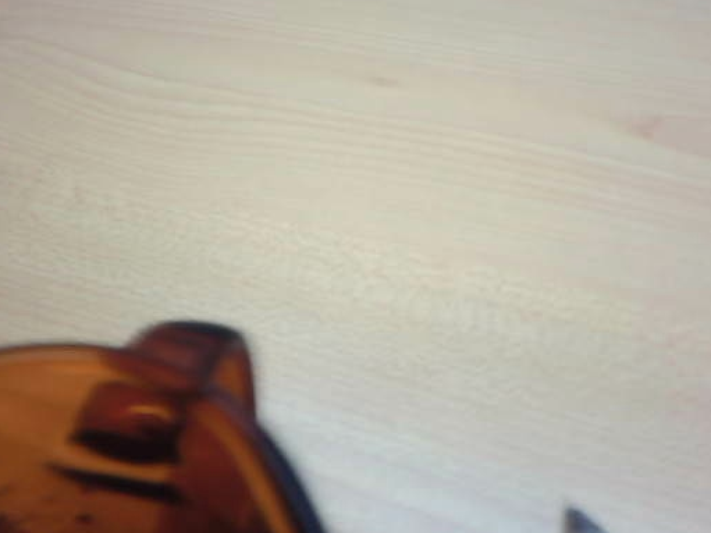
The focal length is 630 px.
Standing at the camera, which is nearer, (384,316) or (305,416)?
(305,416)

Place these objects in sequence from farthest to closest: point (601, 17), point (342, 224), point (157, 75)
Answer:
point (601, 17), point (157, 75), point (342, 224)

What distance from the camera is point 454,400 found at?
0.134m

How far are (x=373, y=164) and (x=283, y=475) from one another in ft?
0.346

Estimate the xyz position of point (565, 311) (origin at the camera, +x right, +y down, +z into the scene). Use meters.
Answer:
(0.051, 0.011, 0.153)

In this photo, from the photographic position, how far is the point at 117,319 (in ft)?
0.486

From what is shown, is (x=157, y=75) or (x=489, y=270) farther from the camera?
(x=157, y=75)

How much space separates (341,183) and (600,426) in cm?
9.9

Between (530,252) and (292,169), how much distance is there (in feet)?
0.246

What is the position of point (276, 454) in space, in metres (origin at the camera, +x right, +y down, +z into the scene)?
(-0.016, 0.037, 0.124)

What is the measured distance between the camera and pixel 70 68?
23.7 cm

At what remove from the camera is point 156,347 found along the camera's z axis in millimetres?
143

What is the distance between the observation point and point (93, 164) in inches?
7.58

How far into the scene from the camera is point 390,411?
0.431 ft

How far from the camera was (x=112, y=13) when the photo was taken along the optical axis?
27.4 cm

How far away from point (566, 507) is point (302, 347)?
0.207ft

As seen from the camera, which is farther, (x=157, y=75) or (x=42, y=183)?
(x=157, y=75)

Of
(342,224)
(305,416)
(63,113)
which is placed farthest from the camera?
(63,113)

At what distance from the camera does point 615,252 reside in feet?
0.553

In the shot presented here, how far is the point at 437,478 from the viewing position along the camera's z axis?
0.121 metres

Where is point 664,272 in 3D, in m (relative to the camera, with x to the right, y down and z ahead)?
(0.079, 0.001, 0.164)

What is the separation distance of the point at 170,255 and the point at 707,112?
0.616 feet

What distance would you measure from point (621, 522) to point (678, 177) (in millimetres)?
119
